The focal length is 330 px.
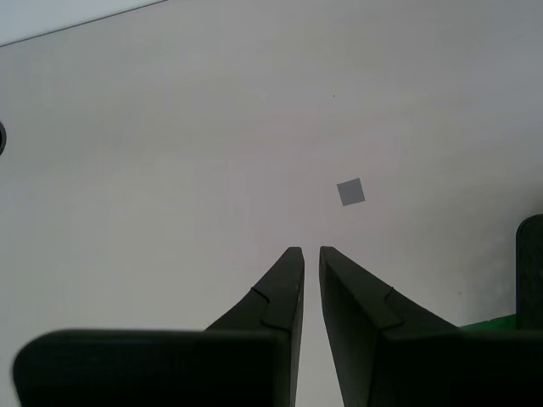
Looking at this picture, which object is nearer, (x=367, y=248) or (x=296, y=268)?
(x=296, y=268)

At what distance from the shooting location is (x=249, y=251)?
0.328 metres

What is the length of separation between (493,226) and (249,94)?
275 mm

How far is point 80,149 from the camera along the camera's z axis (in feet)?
1.181

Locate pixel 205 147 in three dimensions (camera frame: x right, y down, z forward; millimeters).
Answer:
(-75, -62, 346)

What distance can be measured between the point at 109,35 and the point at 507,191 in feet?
1.484

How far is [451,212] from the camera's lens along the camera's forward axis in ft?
1.051

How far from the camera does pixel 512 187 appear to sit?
0.317m

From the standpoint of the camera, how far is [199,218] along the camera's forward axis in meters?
0.336

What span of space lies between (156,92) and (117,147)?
7.2 centimetres

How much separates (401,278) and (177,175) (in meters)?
0.245

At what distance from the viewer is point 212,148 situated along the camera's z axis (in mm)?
345

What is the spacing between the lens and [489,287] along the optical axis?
0.311m

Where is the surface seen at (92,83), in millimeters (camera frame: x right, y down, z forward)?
(-206, -137, 368)

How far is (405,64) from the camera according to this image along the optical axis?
0.338m

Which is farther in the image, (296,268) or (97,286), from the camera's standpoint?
(97,286)

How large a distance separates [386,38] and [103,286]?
388 millimetres

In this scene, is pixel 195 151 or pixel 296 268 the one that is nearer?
pixel 296 268

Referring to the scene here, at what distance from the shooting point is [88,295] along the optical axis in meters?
0.339

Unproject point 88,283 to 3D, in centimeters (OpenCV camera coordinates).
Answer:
(-19.5, 7.9, 34.1)

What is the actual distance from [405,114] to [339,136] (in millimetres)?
70
